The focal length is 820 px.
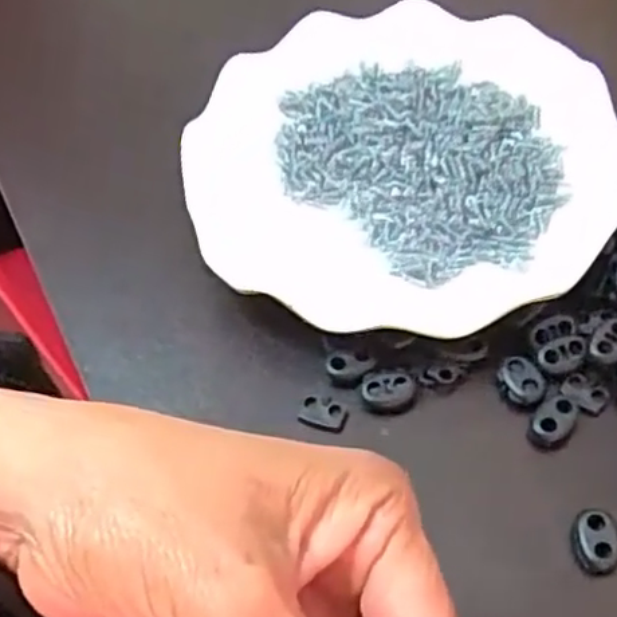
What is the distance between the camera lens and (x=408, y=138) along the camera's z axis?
367 mm

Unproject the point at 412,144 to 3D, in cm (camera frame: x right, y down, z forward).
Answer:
(4.5, -7.0, 36.4)

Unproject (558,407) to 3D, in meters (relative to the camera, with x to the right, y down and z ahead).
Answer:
(0.091, 0.036, 0.291)

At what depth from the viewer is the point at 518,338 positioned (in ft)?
1.02

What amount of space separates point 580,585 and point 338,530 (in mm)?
132

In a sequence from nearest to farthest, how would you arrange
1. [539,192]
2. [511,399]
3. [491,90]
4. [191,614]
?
[191,614]
[511,399]
[539,192]
[491,90]

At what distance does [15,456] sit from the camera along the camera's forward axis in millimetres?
176

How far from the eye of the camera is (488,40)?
15.14 inches

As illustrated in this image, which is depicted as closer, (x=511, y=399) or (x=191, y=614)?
(x=191, y=614)

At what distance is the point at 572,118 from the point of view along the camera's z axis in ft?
1.18

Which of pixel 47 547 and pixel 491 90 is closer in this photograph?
pixel 47 547

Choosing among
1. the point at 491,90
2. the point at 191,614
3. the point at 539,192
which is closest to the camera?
the point at 191,614

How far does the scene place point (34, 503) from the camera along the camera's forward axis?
0.17 metres

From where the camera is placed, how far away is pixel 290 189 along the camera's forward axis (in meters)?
0.37

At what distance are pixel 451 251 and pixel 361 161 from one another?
0.06 metres

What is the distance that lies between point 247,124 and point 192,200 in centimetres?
5.1

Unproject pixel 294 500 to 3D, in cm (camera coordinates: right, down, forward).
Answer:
(-0.3, 4.2, 17.2)

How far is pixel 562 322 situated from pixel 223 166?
160 millimetres

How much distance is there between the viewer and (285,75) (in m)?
0.39

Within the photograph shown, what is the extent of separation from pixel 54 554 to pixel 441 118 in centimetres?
27.1

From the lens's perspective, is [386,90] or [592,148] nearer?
[592,148]

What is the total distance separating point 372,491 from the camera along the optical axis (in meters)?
0.18

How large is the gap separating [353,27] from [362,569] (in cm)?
28.8
